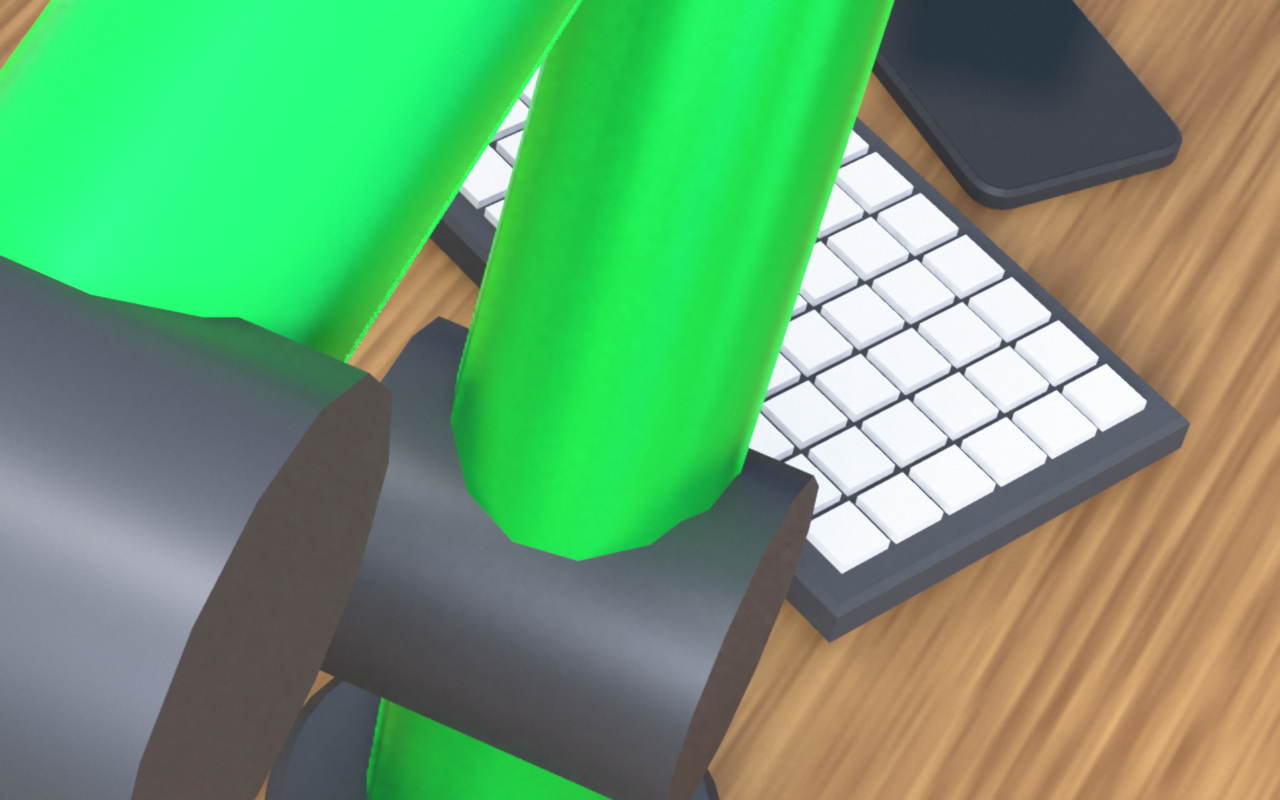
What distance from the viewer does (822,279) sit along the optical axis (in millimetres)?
1087

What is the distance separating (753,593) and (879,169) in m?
0.309

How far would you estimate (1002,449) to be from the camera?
105.5 centimetres

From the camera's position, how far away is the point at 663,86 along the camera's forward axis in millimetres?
760

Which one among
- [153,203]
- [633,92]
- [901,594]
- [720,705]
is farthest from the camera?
[901,594]

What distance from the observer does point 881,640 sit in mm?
1025

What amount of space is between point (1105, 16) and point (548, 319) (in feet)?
1.491

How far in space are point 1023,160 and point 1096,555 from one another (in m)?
0.142

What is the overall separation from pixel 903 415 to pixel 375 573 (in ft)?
0.856

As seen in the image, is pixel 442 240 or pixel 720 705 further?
pixel 442 240

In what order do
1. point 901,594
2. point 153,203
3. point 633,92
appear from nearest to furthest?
point 153,203
point 633,92
point 901,594

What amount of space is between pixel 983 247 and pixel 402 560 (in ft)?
1.070

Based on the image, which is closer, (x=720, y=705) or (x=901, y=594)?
(x=720, y=705)

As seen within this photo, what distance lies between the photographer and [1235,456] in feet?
3.581

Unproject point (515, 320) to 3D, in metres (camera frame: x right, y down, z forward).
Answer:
(-0.025, -0.016, 0.803)

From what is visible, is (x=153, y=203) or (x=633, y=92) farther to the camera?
(x=633, y=92)

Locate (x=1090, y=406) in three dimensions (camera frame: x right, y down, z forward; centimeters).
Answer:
(12.1, 0.2, 107.1)

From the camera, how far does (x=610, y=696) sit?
2.703 feet

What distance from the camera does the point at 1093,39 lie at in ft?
3.902

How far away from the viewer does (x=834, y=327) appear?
1080 mm

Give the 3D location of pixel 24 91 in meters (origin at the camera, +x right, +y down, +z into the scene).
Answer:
(-0.083, -0.042, 0.542)

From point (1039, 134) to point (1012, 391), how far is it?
11.5 centimetres

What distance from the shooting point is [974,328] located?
1.084 meters
